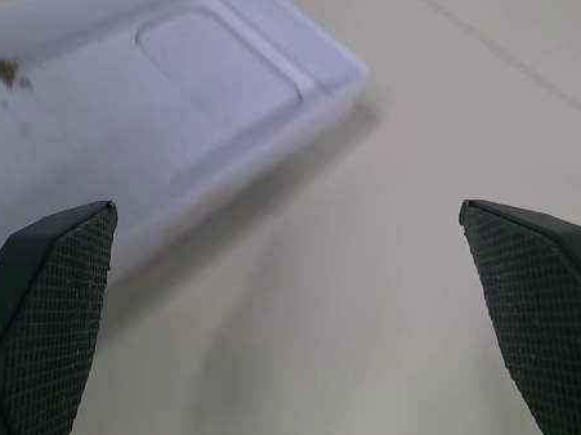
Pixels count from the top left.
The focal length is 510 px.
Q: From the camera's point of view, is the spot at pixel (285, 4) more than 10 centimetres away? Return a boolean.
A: true
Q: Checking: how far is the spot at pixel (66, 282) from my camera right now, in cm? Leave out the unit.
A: 7.3
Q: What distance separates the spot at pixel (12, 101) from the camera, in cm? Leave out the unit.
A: 18.2
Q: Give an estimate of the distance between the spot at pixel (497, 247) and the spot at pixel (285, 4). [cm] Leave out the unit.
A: 18.8
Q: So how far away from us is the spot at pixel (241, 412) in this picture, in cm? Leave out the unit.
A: 15.0
